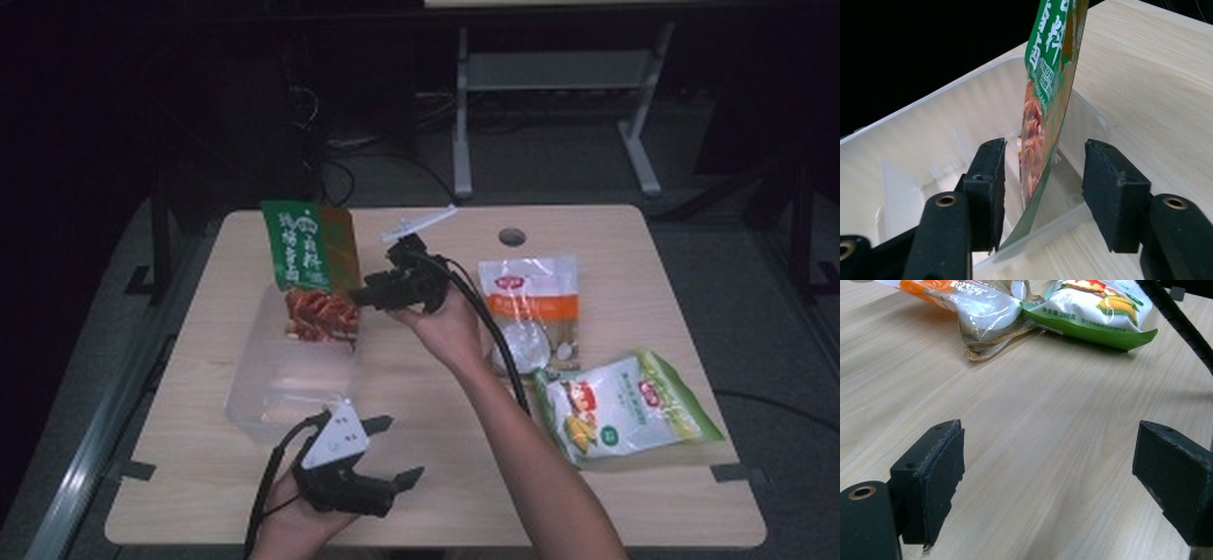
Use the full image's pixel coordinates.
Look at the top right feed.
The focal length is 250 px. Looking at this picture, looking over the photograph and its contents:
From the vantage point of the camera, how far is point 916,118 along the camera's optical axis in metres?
0.234

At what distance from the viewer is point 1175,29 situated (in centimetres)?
35.1

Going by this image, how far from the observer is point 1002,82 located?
251 millimetres

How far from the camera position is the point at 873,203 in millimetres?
263

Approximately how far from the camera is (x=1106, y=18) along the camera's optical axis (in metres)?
0.409

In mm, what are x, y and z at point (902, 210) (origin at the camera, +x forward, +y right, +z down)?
(235, -117, 67)

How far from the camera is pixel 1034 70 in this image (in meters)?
0.196

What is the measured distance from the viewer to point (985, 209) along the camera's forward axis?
2.88 inches

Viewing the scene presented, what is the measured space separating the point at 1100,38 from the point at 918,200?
12.99 inches

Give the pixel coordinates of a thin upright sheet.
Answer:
(1048, 109)

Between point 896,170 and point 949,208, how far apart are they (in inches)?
8.59

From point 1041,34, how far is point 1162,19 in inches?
11.09

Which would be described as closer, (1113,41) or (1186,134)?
(1186,134)

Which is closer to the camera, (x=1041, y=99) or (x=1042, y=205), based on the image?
(x=1041, y=99)

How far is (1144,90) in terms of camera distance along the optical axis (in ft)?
0.973

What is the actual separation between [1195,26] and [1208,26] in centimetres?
1.4

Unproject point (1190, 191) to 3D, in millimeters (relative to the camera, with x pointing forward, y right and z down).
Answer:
(215, 138, 44)

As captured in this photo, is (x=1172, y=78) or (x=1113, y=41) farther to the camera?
(x=1113, y=41)
